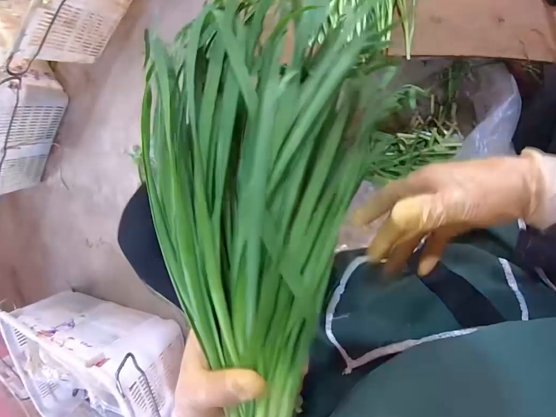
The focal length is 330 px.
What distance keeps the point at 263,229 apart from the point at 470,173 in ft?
0.484

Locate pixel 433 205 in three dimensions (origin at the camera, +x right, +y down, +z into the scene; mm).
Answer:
(96, -2, 188)

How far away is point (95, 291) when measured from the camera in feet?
3.223

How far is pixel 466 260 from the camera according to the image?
29.9 cm

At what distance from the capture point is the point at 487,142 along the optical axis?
0.438 meters

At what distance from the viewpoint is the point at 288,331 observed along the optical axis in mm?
195

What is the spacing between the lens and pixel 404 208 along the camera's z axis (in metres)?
0.185

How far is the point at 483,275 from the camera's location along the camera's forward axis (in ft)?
0.905

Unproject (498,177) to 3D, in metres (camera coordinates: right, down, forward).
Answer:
(0.148, -0.022, 0.188)

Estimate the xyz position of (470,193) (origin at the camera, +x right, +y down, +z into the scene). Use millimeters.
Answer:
(126, -11, 192)

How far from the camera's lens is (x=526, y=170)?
181 mm

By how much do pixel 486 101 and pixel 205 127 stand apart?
1.822ft

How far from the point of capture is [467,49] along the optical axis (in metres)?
0.404

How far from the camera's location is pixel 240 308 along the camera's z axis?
0.195 meters
